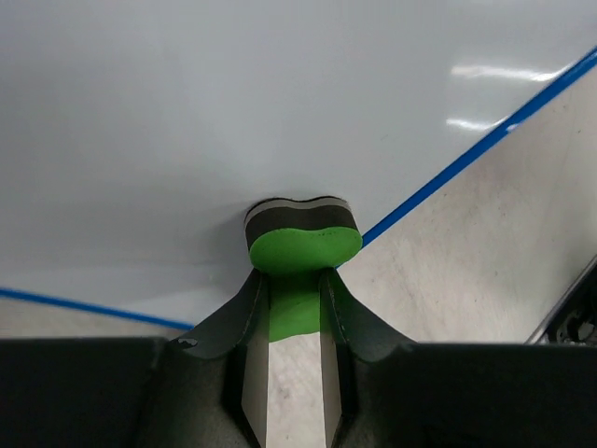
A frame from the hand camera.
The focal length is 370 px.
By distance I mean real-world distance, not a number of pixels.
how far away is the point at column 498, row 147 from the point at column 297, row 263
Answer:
~27.1 cm
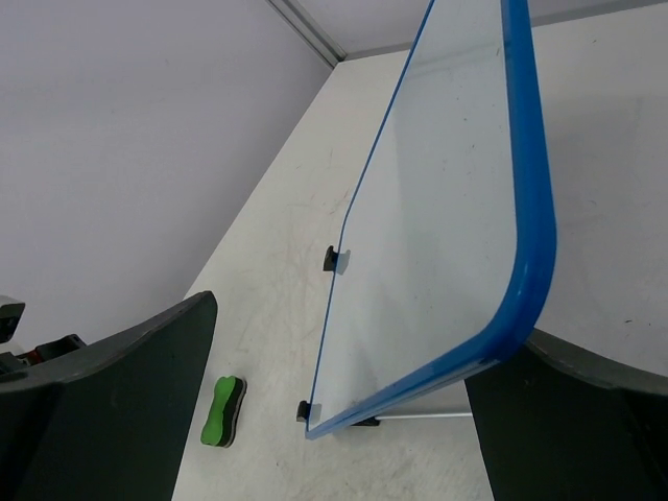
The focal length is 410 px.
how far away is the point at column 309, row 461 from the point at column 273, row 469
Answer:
~4.6 cm
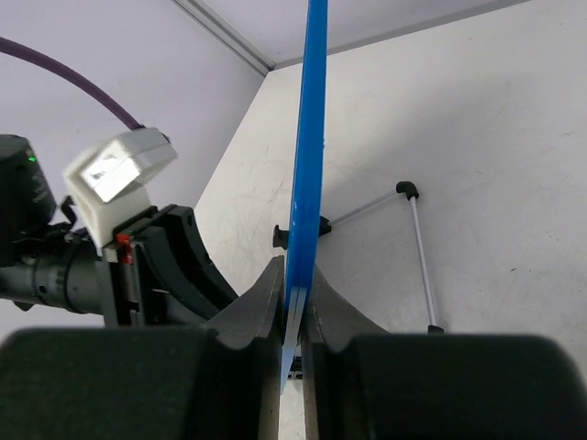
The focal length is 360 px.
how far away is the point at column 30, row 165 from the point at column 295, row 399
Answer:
~28.1 cm
